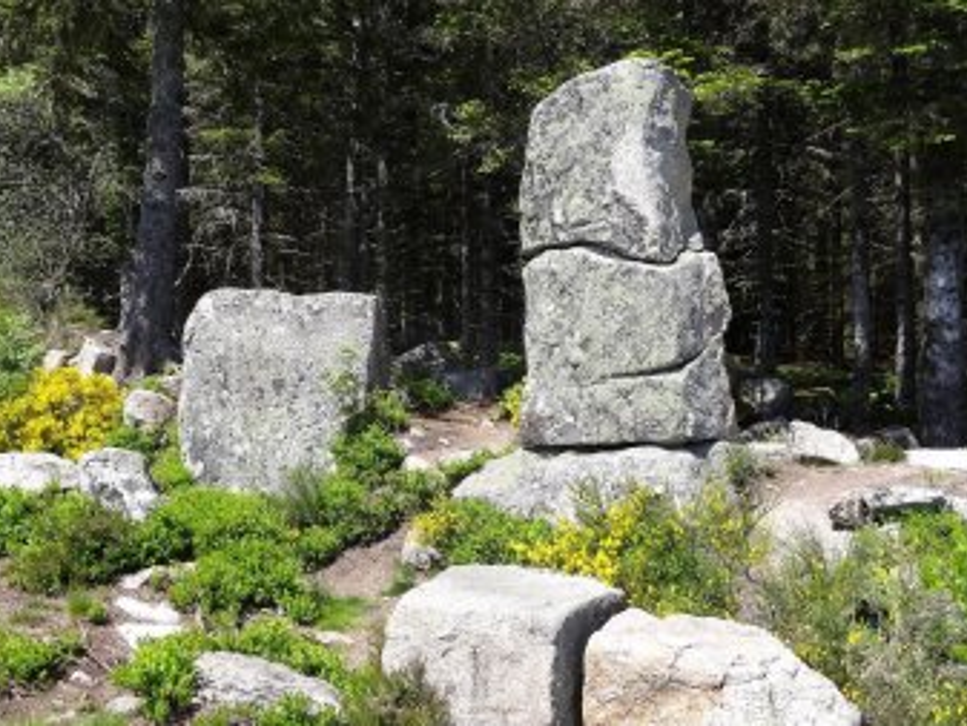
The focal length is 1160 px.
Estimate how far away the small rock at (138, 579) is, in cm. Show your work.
Edge pixels: (117, 585), (160, 568)
Real span ~ 39.4 cm
Span in the image = sqrt((160 - 117)**2 + (585 - 568)**2) = 46 px
Distance from the camera = focal length * real span / span in the image = 1160 * 39.4 / 46 = 993.6 cm
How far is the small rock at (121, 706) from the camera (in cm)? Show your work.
Edge pixels: (105, 704), (144, 704)
Real span ~ 25.3 cm
Span in the image = 144 - 105 = 39 px
Distance from the camera = focal length * real span / span in the image = 1160 * 25.3 / 39 = 752.5 cm
